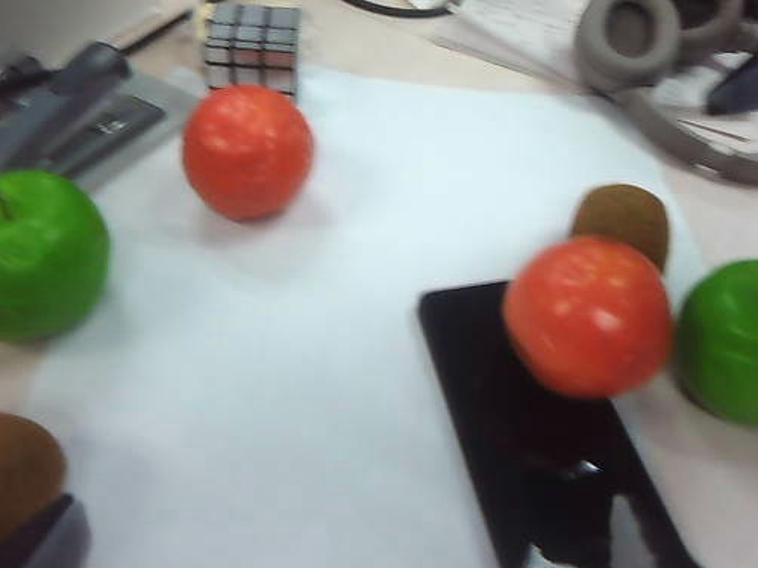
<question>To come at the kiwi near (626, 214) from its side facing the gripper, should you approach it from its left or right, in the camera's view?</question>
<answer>left</answer>
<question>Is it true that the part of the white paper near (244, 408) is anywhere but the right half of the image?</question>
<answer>yes</answer>
